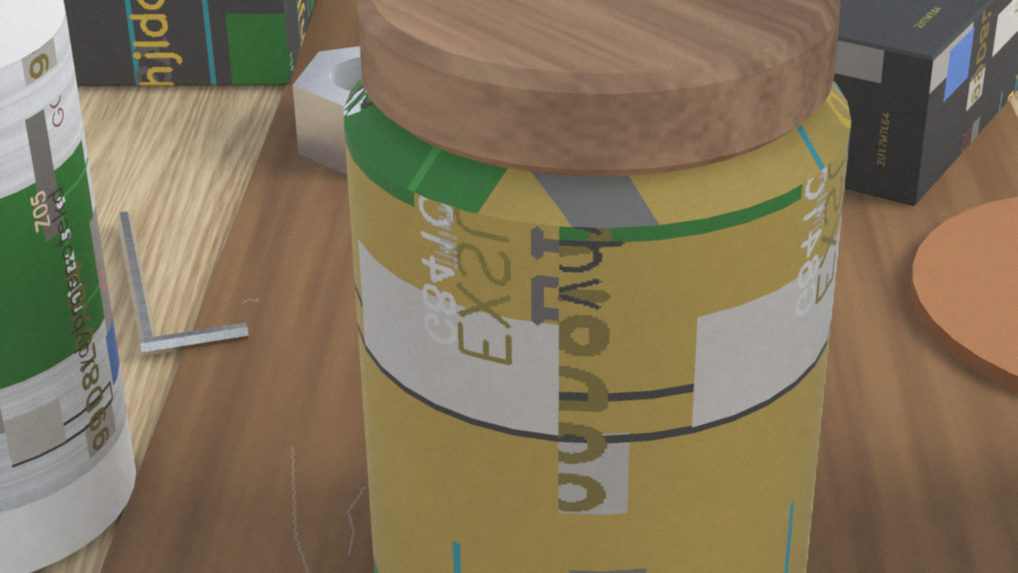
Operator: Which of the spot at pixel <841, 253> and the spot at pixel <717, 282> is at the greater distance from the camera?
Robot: The spot at pixel <841, 253>.
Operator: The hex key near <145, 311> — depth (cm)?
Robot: Approximately 38.9 cm.
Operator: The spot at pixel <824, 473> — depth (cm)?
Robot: Approximately 34.0 cm.
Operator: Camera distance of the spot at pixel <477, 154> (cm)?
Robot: Approximately 23.2 cm.
